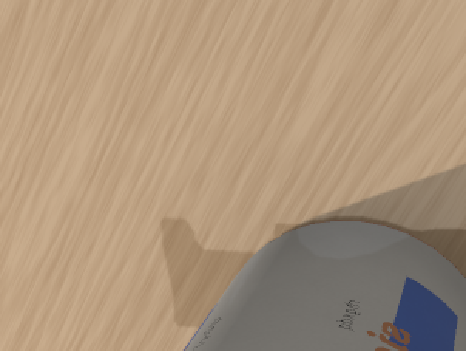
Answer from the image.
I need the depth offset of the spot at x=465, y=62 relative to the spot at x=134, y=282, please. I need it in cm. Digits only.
-4.4
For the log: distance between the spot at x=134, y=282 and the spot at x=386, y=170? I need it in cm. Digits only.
7.9
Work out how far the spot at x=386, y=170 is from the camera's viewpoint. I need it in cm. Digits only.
23.3
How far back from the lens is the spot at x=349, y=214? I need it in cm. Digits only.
23.9
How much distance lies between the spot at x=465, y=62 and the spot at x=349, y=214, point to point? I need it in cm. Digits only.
4.9
